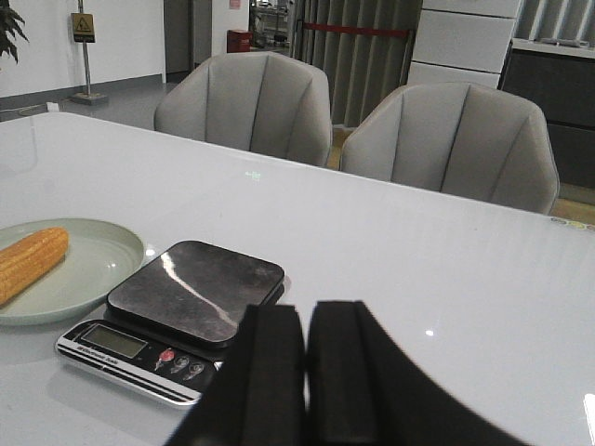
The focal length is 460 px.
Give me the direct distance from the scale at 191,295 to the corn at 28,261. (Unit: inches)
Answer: ~6.9 inches
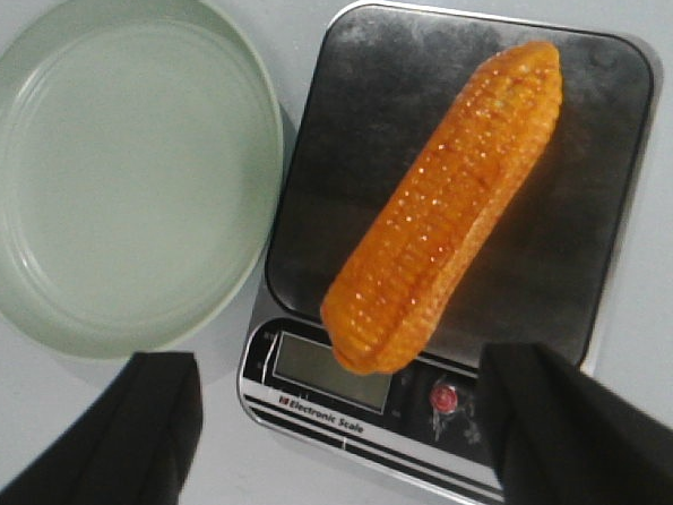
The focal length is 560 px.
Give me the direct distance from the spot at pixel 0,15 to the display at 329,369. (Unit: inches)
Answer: ~11.9 inches
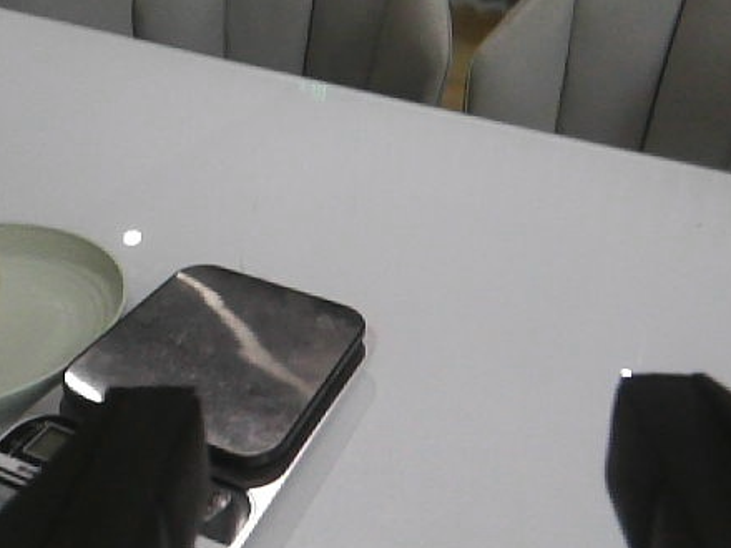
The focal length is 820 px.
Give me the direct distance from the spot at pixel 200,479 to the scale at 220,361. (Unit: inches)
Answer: ~14.9 inches
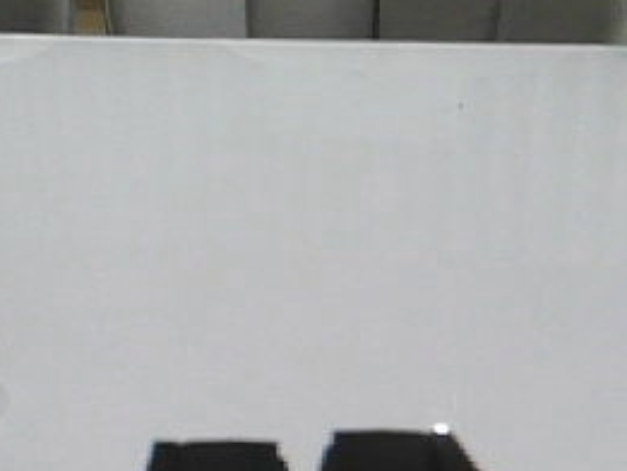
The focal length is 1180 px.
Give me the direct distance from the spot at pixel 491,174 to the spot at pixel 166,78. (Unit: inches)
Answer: ~10.2 inches
